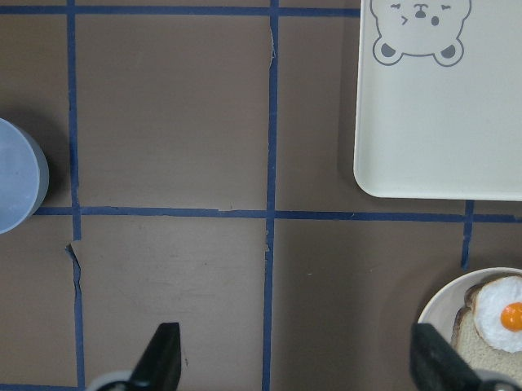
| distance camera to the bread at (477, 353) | 46.4 centimeters |
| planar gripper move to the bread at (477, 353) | 24.9 centimeters to the right and 16.9 centimeters down |
